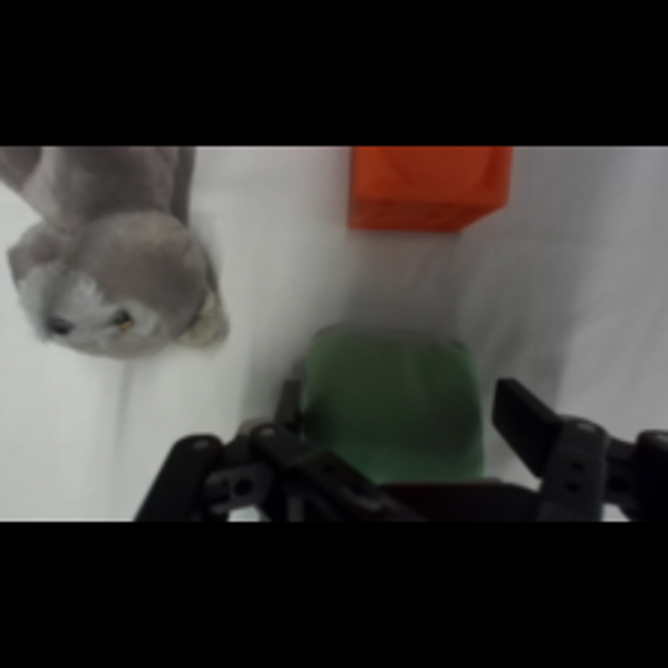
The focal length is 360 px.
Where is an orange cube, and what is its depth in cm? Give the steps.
Location: (413, 189)
Edge pixels: (353, 189), (508, 189)
Size in the image = 508 − 353 = 155 px
Real size ≈ 5.6 cm
Distance = focal length × real size / size in the image = 360 × 5.6 / 155 = 13.0 cm
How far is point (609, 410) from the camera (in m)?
0.189
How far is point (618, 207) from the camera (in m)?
0.179
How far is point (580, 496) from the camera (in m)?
0.076
